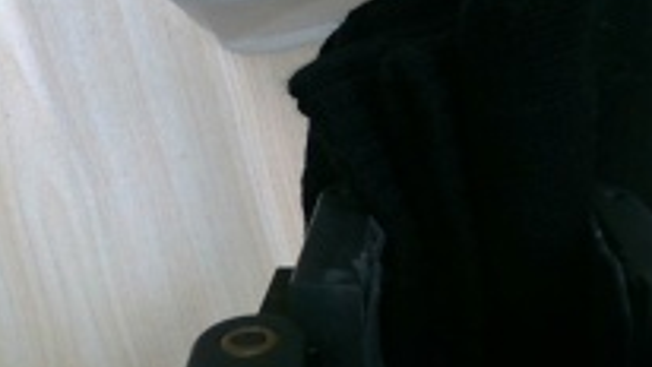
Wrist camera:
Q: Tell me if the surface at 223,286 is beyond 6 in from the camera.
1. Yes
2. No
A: 1
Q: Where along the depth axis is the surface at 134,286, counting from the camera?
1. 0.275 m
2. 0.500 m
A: 1
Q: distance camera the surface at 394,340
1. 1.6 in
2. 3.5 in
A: 2
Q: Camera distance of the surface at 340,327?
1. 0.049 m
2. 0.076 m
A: 2
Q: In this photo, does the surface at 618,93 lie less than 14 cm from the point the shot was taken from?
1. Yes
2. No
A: 1
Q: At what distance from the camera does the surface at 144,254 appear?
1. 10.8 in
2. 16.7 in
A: 1
